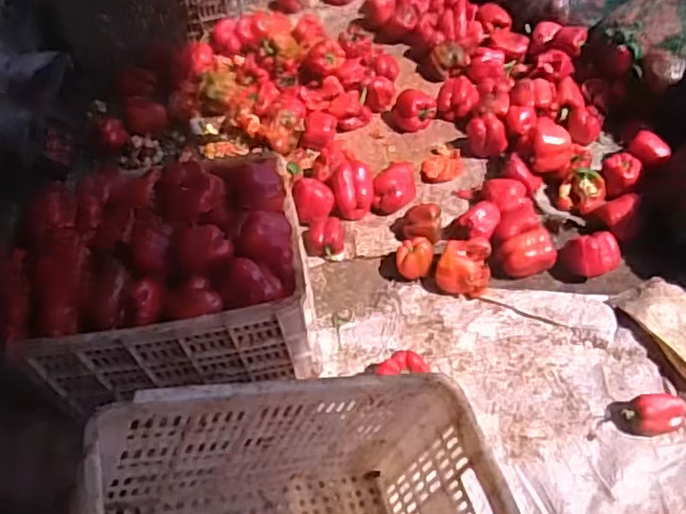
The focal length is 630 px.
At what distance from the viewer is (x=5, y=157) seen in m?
1.500

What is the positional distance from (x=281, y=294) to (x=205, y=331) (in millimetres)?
139

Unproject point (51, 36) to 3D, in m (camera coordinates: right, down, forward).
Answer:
(-0.825, -0.624, 1.859)

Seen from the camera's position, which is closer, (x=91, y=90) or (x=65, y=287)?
(x=65, y=287)

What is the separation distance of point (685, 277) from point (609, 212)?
21.0cm

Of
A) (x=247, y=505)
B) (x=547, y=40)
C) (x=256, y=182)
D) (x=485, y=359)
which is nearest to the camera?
(x=247, y=505)

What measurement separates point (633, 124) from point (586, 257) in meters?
0.510

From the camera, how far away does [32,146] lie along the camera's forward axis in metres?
1.521

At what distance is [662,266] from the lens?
129.0 cm

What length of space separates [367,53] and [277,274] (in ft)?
3.179

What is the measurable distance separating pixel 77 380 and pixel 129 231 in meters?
0.276

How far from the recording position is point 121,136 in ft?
5.584

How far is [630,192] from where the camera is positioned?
1.400 metres

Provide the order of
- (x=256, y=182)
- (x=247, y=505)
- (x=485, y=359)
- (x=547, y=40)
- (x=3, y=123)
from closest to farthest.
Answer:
(x=247, y=505) < (x=256, y=182) < (x=485, y=359) < (x=3, y=123) < (x=547, y=40)

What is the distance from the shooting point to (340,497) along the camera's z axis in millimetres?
1041

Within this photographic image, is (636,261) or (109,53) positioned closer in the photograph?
(636,261)

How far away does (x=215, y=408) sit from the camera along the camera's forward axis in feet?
2.563

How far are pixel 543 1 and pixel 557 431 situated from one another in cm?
126.2

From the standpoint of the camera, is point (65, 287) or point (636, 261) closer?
point (65, 287)

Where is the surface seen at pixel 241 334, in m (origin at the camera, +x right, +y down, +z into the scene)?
(-0.169, 0.130, 1.062)

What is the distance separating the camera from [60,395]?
1125 millimetres

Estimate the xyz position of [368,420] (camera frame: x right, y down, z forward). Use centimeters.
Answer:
(3.9, 24.7, 94.4)

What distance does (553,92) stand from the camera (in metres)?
1.594
